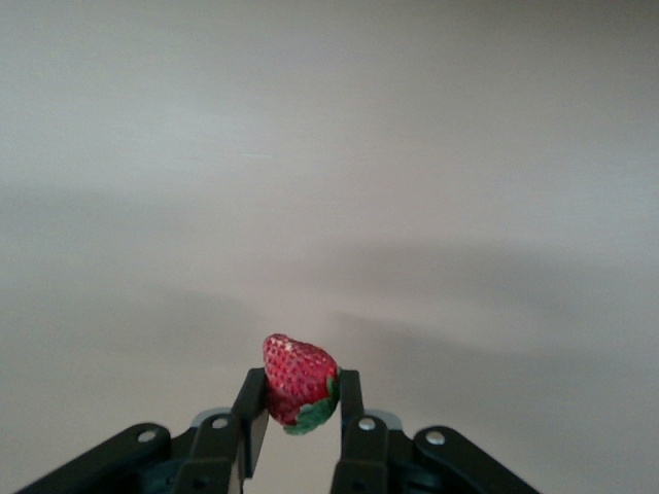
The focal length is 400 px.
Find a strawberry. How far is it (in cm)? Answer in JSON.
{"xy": [301, 371], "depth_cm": 14.7}
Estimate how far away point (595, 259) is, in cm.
24.1
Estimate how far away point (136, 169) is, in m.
0.246
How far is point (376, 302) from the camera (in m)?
0.250
